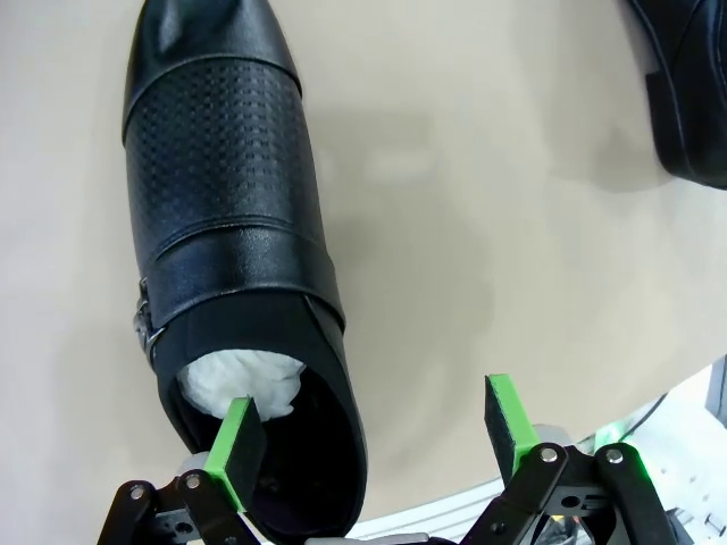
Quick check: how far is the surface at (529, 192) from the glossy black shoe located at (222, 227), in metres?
0.168 metres or so.

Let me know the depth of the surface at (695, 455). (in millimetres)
351 millimetres from the camera.

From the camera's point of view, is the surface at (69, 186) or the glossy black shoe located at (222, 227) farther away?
It's the surface at (69, 186).

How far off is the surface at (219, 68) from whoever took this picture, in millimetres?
The camera is 138 millimetres from the surface at (219, 68).

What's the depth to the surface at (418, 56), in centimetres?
Roughly 18.8 centimetres.

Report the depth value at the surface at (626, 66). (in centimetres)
20.3 centimetres from the camera.

